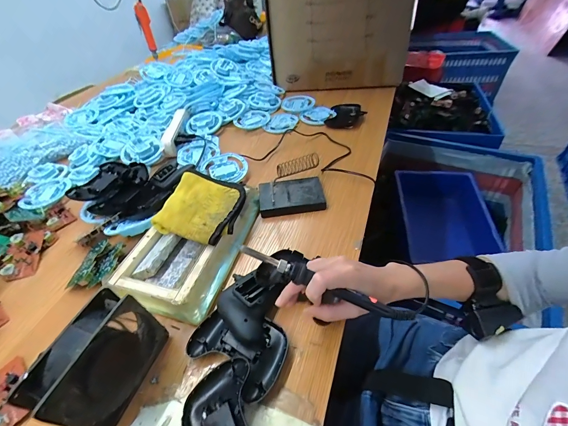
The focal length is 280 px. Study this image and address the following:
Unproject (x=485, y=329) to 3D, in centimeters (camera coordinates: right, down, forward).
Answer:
(23.8, 13.8, 32.7)

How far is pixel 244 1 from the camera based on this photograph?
1.336 m

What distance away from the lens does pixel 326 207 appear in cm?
54.4

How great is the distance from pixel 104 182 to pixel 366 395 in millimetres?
615

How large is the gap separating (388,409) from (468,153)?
4.195ft

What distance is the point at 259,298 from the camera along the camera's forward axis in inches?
15.14

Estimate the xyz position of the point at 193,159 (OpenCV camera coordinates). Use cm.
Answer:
(-22.5, -13.3, 68.8)

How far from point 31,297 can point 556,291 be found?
2.527 ft

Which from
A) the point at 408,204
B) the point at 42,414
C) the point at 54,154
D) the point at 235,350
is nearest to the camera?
the point at 42,414

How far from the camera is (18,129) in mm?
903

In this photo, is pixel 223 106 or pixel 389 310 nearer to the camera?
pixel 389 310

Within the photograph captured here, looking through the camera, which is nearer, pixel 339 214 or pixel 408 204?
pixel 339 214

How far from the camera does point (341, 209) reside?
54.6 cm

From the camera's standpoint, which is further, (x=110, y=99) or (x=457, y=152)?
(x=457, y=152)

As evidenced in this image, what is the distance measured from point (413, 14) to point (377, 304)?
5.714 feet

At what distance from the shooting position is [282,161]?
0.697m

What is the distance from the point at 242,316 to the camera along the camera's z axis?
0.361 meters

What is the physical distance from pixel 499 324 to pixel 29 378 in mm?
499

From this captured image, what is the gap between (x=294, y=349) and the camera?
362 millimetres

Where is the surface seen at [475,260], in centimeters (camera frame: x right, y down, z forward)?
(25.2, 6.2, 36.4)

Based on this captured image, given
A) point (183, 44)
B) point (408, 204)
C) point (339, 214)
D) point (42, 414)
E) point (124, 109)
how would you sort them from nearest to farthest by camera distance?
point (42, 414)
point (339, 214)
point (124, 109)
point (408, 204)
point (183, 44)

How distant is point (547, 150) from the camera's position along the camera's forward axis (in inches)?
79.00

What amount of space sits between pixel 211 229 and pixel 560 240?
68.64 inches
